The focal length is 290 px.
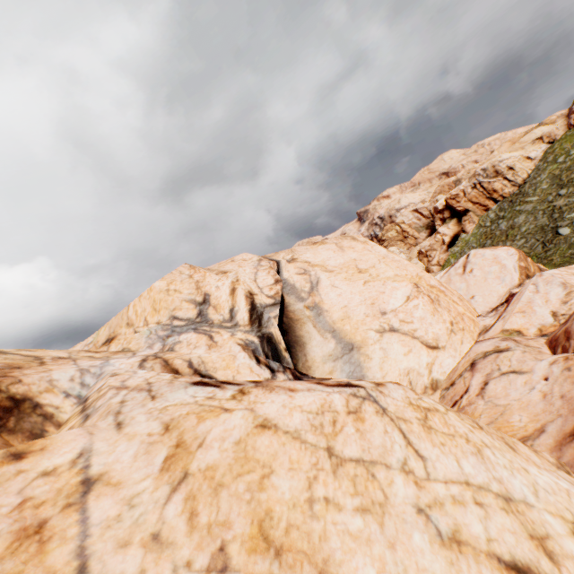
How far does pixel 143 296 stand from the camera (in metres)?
9.51

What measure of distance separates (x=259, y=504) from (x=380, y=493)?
162 cm

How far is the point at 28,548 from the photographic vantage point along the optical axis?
2414 mm

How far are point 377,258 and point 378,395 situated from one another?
32.9 feet

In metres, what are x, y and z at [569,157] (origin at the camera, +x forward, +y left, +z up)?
(34.31, -33.83, 15.49)

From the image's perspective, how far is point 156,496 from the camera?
3008 millimetres

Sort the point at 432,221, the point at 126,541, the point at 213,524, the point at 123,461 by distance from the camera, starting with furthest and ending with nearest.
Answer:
the point at 432,221 → the point at 123,461 → the point at 213,524 → the point at 126,541

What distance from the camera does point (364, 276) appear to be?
13070 mm

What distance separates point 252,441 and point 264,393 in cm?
119

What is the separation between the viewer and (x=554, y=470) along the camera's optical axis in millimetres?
4934

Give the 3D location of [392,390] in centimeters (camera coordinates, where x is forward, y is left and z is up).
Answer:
(576, -212, -208)

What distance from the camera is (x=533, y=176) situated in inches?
1511

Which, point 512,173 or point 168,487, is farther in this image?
point 512,173

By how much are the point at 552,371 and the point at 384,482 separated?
586cm

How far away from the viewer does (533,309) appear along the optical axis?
10.0 metres

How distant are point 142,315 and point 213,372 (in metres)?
4.10

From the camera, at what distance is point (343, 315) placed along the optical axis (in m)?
11.3

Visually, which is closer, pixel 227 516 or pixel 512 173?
pixel 227 516

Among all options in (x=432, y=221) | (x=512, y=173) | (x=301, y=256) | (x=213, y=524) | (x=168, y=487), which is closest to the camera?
(x=213, y=524)

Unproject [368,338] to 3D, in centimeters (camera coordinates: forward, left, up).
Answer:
(1054, -298, -189)

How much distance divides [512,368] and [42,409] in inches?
416

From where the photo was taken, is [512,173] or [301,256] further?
[512,173]

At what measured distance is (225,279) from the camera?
10109mm
